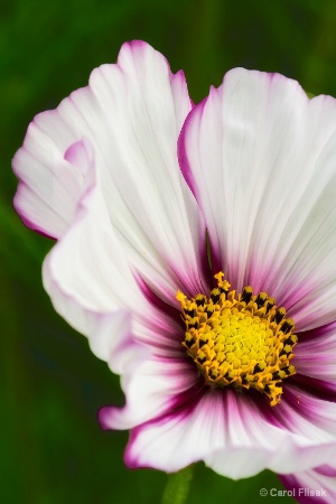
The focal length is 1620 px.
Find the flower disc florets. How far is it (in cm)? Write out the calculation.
Pixel: (239, 338)
Edge pixels: (178, 292), (287, 376)
Size in pixels = √((287 - 178)² + (376 - 292)²) = 138 px
Actual size ≈ 1.5 cm
Distance = focal length × actual size / size in pixels = 1620 × 1.5 / 138 = 17.6 cm
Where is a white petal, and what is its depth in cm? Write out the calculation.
Pixel: (123, 167)
Edge pixels: (92, 73), (173, 301)
Size in pixels = √((173 - 92)² + (301 - 73)²) = 242 px
Actual size ≈ 2.6 cm
Distance = focal length × actual size / size in pixels = 1620 × 2.6 / 242 = 17.4 cm
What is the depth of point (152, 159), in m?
0.179
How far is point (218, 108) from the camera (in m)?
0.179
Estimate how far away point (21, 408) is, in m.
0.194
